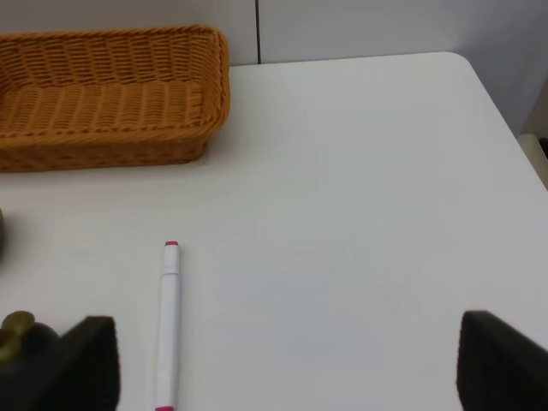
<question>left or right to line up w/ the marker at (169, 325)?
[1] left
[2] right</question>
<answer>1</answer>
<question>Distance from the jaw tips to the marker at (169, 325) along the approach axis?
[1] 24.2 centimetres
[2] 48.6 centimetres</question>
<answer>1</answer>
